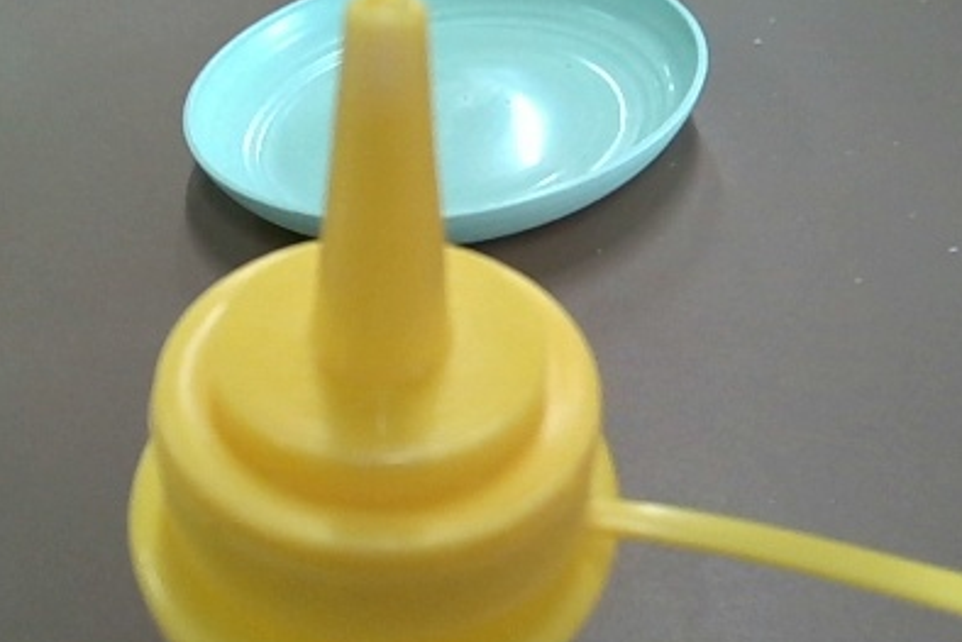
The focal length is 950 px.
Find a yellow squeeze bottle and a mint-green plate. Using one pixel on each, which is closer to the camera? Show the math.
Yellow squeeze bottle: pixel (372, 562), depth ≈ 8.2 cm
Mint-green plate: pixel (572, 62), depth ≈ 38.5 cm
Comparison: 8.2 < 38.5
Answer: yellow squeeze bottle
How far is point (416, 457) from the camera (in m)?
0.082
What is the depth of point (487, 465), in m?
0.084
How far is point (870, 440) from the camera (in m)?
0.244
